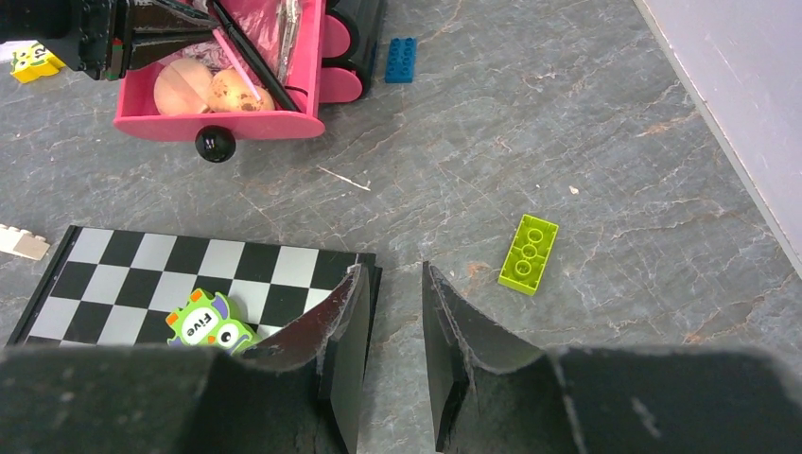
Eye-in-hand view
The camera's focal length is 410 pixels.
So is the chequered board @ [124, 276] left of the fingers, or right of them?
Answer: left
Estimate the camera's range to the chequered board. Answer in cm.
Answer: 37.3
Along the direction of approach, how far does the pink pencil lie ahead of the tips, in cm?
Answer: 25.4
